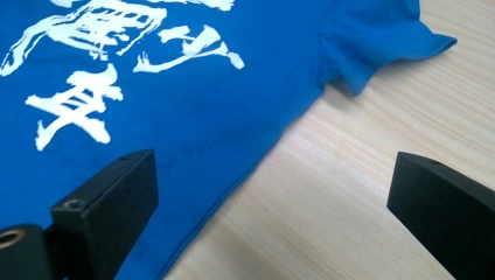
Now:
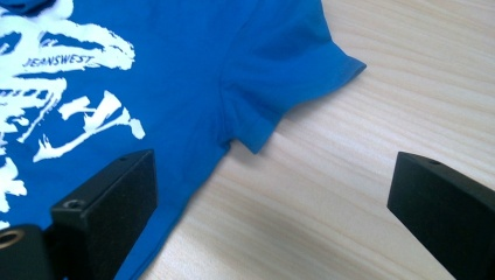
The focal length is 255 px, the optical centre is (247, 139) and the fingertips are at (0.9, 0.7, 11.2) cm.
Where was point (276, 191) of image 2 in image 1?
[368, 136]
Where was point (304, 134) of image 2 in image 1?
[394, 93]
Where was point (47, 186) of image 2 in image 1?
[143, 95]
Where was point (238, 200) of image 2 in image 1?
[332, 138]
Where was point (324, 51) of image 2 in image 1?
[412, 26]
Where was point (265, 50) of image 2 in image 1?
[361, 15]
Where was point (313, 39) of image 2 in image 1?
[404, 14]
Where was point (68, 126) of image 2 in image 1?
[166, 48]
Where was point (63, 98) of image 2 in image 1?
[163, 24]
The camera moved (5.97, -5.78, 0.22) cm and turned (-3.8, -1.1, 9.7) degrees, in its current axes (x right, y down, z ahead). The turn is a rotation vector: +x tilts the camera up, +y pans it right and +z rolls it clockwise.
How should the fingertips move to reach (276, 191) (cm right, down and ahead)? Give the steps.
Match in image 1: (368, 136)
Lens distortion: small
Corrected for the turn = (368, 136) rotated by (3.8, 1.1, -9.7) degrees = (371, 98)
Shift in x = 371 − 276 = 95 px
Pixels from centre = 371 − 247 = 124 px
Depth = (focal length × move right − pixels from centre × move ahead) ÷ shift = (255 × 5.97 − 124 × 0.22) ÷ 95 = (1522.35 − 27.28) ÷ 95 = 1495.07 ÷ 95 = 15.7 cm
Right of the camera = (x − centre x) × depth ÷ focal length = (276 − 247) × 15.7 ÷ 255 = 1.8 cm
Down from the camera = (y − centre y) × depth ÷ focal length = (191 − 139) × 15.7 ÷ 255 = 3.2 cm
Offset = (right, down, depth) − fingertips = (1.8, 3.2, 15.7) − (0.9, 0.7, 11.2) = (0.9, 2.5, 4.5) cm
If I closed now, would that point be between the fingertips? no
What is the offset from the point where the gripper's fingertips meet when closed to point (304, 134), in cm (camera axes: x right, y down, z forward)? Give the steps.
Match in image 1: (394, 93)
Lens distortion: small
Corrected for the turn = (394, 93) rotated by (3.8, 1.1, -9.7) degrees = (392, 49)
Shift in x = 392 − 304 = 88 px
Pixels from centre = 392 − 247 = 145 px
Depth = (focal length × move right − pixels from centre × move ahead) ÷ shift = (255 × 5.97 − 145 × 0.22) ÷ 88 = (1522.35 − 31.9) ÷ 88 = 1490.45 ÷ 88 = 16.9 cm
Right of the camera = (x − centre x) × depth ÷ focal length = (304 − 247) × 16.9 ÷ 255 = 3.8 cm
Down from the camera = (y − centre y) × depth ÷ focal length = (134 − 139) × 16.9 ÷ 255 = -0.3 cm
Offset = (right, down, depth) − fingertips = (3.8, -0.3, 16.9) − (0.9, 0.7, 11.2) = (2.9, -1.0, 5.7) cm
If I closed now, would that point be between the fingertips? no
